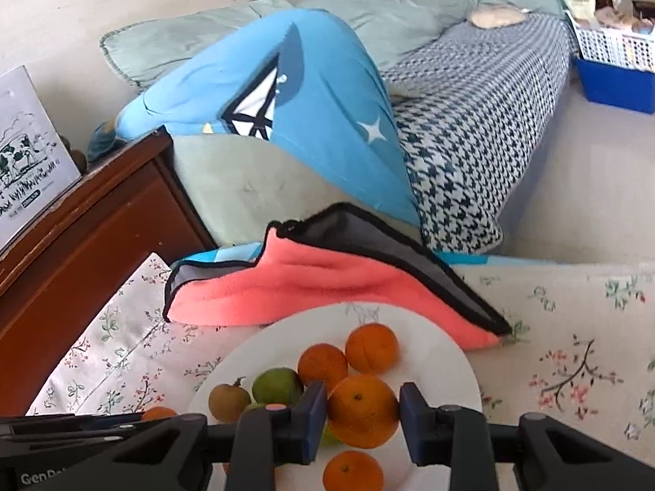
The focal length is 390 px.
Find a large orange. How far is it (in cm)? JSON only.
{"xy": [361, 404], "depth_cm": 13.2}
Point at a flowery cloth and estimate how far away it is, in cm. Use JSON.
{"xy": [627, 354], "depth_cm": 19.3}
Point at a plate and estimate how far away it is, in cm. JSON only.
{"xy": [433, 362], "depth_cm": 22.7}
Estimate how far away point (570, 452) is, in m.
0.072
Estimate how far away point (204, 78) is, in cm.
32.0
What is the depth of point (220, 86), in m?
0.319
